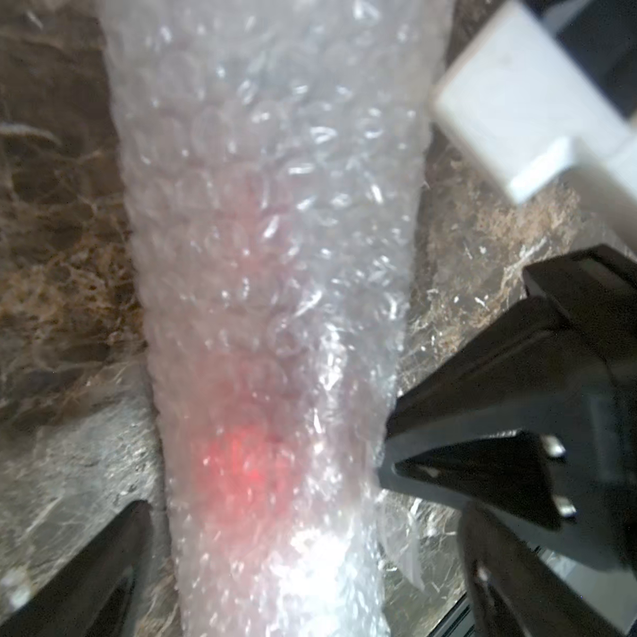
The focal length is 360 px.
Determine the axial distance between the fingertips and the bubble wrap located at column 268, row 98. Roughly 25 millimeters.
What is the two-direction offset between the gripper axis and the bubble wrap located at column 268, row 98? Left by 8 millimeters, up by 93 millimeters.
